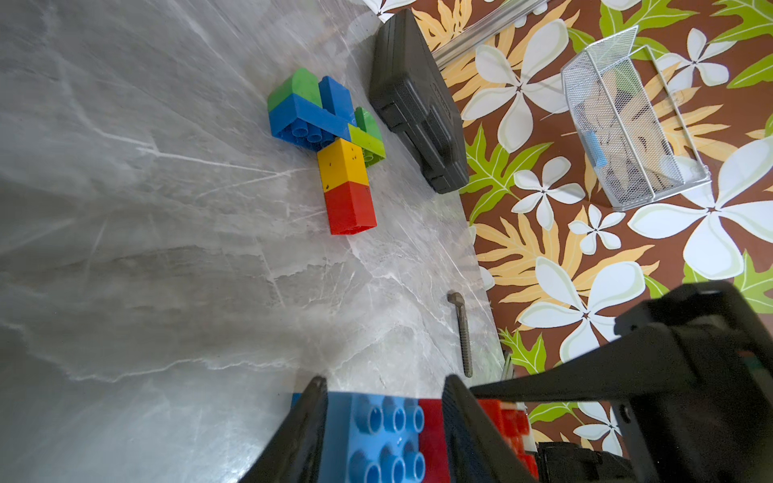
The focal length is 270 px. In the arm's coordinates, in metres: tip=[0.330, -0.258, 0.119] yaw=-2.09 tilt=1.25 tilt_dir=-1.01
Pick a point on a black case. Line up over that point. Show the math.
Black case: at (418, 109)
Going straight down, the gripper lands at: (348, 393)
Gap right in the image ≈ 0.135 m
Gap up in the image ≈ 0.326 m
Image right, in the arm's axes = (cos(yaw), sin(yaw)) = (cos(-2.09), sin(-2.09)) = (-0.496, -0.868)
Image up, in the arm's axes = (-sin(yaw), cos(yaw)) = (0.868, -0.496)
Move = gap right × image right + gap up × image up = 0.135 × (-0.496, -0.868) + 0.326 × (0.868, -0.496) = (0.216, -0.279) m
Target = tip + move = (0.330, -0.258) + (0.216, -0.279) = (0.546, -0.537) m
Distance to move = √(0.216² + (-0.279)²) = 0.353 m
Lined up before moving (within 0.02 m)? 0.353 ≥ 0.02, so no
